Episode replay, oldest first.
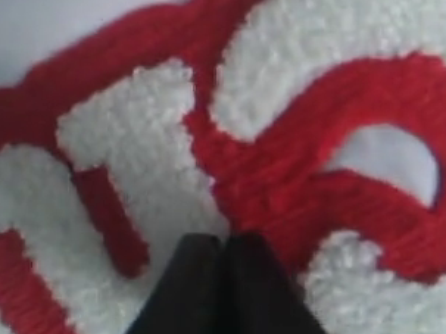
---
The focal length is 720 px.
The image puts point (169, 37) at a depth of 12.3 cm.
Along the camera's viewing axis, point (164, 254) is 12.6 cm out.
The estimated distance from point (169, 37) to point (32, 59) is 2.4 cm.
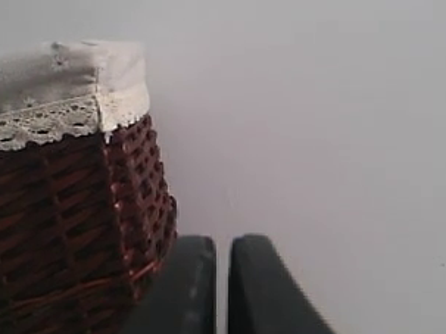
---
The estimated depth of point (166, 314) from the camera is 9.2 cm.
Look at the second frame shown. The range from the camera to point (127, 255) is 50.6 cm.
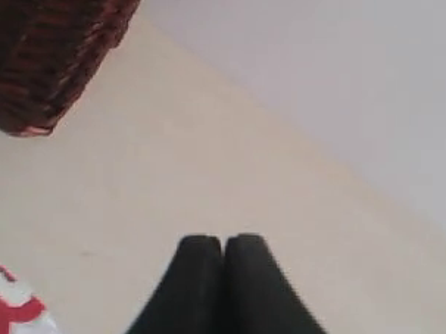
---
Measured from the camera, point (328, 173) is 75.8 cm away.
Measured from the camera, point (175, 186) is 61.9 cm away.
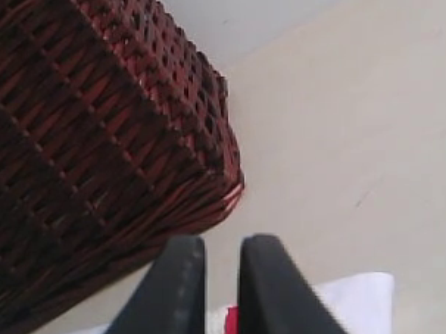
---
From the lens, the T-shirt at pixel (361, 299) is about 36.7 cm away.
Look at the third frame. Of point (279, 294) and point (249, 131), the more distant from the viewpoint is point (249, 131).
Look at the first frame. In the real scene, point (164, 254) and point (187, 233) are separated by 0.6 cm, point to point.
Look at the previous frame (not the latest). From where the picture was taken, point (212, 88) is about 74.0 cm away.
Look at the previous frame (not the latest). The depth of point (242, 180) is 67.4 cm.
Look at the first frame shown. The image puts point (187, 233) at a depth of 12.5 cm.
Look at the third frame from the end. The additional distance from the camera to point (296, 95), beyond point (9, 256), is 16.7 cm.
